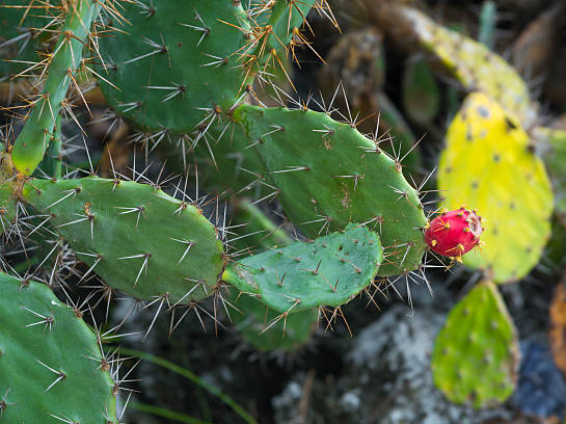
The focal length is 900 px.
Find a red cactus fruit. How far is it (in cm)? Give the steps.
Pixel: (454, 233)
Endpoints: (427, 243), (480, 222)
Size in pixels = √((480 - 427)² + (243 - 222)²) = 57 px
Real size ≈ 4.5 cm
Distance = focal length × real size / size in pixels = 900 × 4.5 / 57 = 71.1 cm
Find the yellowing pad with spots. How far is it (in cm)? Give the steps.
Pixel: (496, 186)
Endpoints: (472, 95), (521, 277)
Size in pixels = √((521 - 472)² + (277 - 95)²) = 188 px
Real size ≈ 22.3 cm
Distance = focal length × real size / size in pixels = 900 × 22.3 / 188 = 106.8 cm
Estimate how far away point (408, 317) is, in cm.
118.1
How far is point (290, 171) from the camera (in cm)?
78.3
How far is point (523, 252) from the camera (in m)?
1.07
